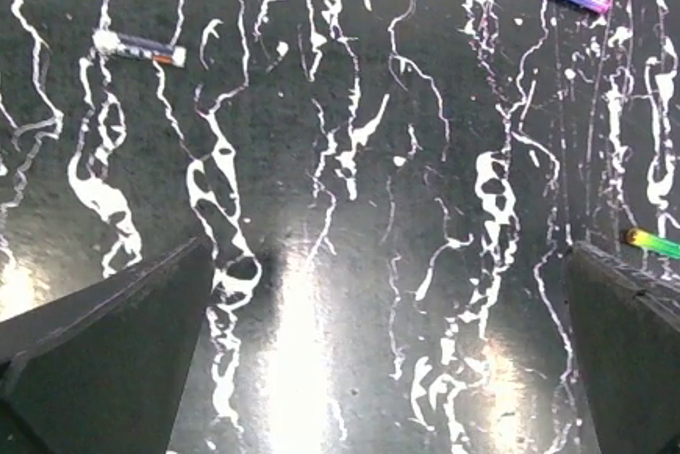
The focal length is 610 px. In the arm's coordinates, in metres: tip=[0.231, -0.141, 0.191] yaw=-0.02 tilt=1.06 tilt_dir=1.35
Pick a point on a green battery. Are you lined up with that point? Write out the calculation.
Green battery: pixel (637, 238)
Spot straight below the gripper: (265, 263)
Offset right in the picture ≈ 0.236 m
Offset up in the picture ≈ 0.020 m
Picture right, in the arm's axes = (cos(yaw), sin(yaw)) = (cos(-0.02), sin(-0.02)) = (1.000, -0.020)
Picture up, in the arm's axes = (-sin(yaw), cos(yaw)) = (0.020, 1.000)
Move = offset right * picture right + offset up * picture up = 0.236 * (1.000, -0.020) + 0.020 * (0.020, 1.000) = (0.236, 0.015) m
New position = tip + move = (0.231, -0.141) + (0.236, 0.015) = (0.467, -0.126) m
Length of the move = sqrt(0.236^2 + 0.015^2) = 0.236 m
Lined up (within 0.02 m)? 0.236 >= 0.02, so no
